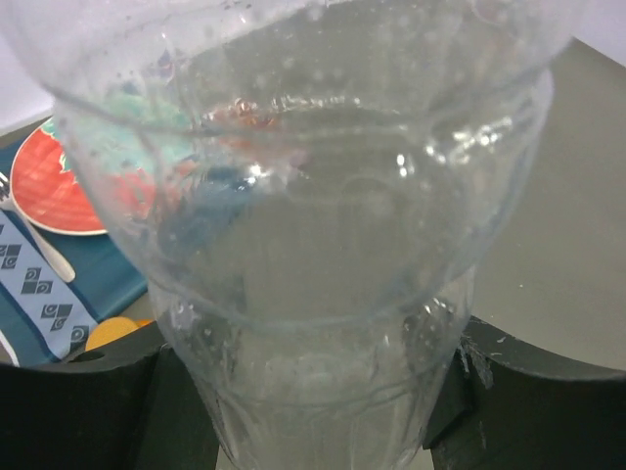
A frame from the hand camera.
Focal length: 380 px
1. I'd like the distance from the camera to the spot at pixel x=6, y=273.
41.6 centimetres
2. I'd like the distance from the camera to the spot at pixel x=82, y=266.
42.2 centimetres
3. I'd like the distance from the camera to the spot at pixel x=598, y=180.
51.3 centimetres
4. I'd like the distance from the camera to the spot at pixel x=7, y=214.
45.2 centimetres
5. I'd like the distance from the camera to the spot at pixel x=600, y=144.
54.7 centimetres
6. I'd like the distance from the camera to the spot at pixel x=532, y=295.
42.8 centimetres
